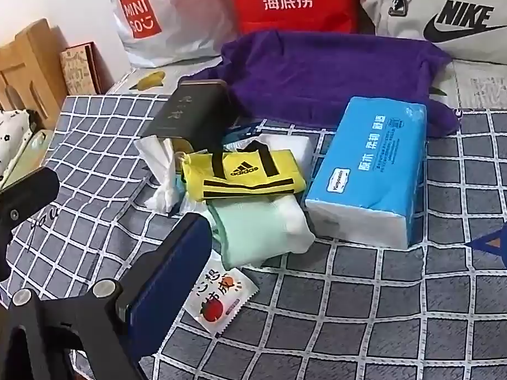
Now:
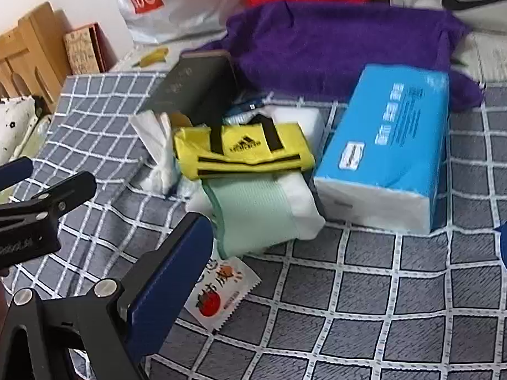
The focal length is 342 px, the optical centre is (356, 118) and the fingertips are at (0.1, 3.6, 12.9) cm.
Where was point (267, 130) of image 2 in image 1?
[263, 157]
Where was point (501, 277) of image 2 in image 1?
[470, 285]
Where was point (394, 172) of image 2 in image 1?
[376, 194]
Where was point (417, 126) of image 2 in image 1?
[396, 154]
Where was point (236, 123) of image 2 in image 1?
[235, 149]
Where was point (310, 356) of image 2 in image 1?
[304, 354]
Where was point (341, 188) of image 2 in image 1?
[329, 209]
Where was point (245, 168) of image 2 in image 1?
[245, 191]
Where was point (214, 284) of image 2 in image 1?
[217, 292]
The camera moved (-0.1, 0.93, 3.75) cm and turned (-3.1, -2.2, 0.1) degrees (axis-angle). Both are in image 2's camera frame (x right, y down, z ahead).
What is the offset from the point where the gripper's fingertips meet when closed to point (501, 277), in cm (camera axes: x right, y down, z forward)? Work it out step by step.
In image 1: (470, 285)
Lens distortion: too large to triangulate
Depth: about 20.8 cm
Right of the camera: about 10.3 cm
Down from the camera: about 11.3 cm
From the fingertips = (right, down, depth) - fingertips = (10.3, 11.3, 20.8) - (0.1, 3.6, 12.9) = (10.2, 7.7, 7.9) cm
Between the fingers? no
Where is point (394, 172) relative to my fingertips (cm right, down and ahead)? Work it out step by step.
In image 1: (376, 194)
Lens distortion: small
Corrected for the turn = (376, 194) rotated by (3.1, 2.2, -0.1) degrees = (389, 175)
Shift in x = 389 - 394 = -5 px, too small to triangulate
Depth: about 24.3 cm
Right of the camera = (x - centre x) * depth / focal length = (394 - 356) * 24.3 / 342 = 2.7 cm
Down from the camera = (y - centre y) * depth / focal length = (172 - 118) * 24.3 / 342 = 3.8 cm
From the fingertips = (right, down, depth) - fingertips = (2.7, 3.8, 24.3) - (0.1, 3.6, 12.9) = (2.6, 0.2, 11.4) cm
Between the fingers? no
